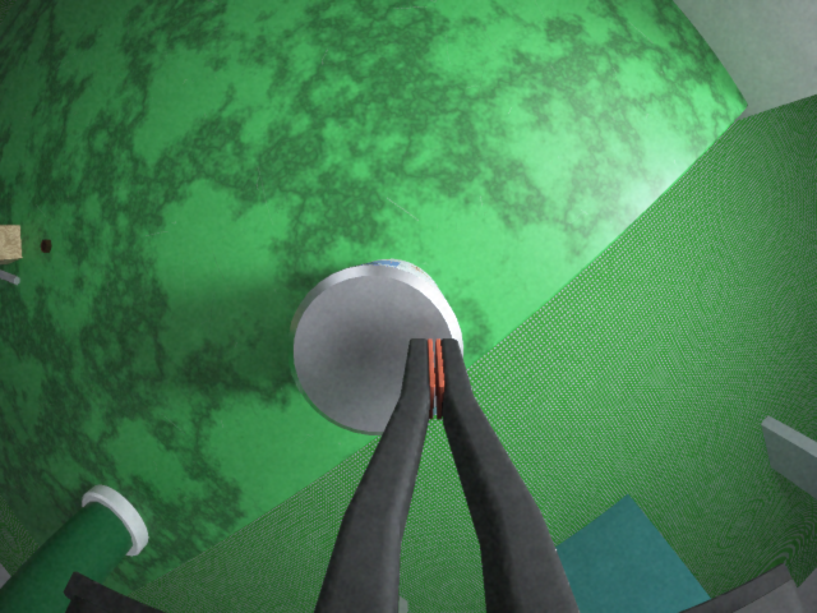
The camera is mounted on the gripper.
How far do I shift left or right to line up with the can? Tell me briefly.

Close to 2.6 centimeters left.

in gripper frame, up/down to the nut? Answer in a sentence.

Move 1.1 centimeters up.

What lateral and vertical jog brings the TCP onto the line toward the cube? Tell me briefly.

42.9 centimeters left and 2.1 centimeters up.

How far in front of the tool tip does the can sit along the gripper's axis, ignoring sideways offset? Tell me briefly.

Estimated 2.3 centimeters.

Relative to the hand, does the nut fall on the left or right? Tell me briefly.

Should be left.

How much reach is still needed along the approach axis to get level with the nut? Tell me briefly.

Approx. 13.6 centimeters.

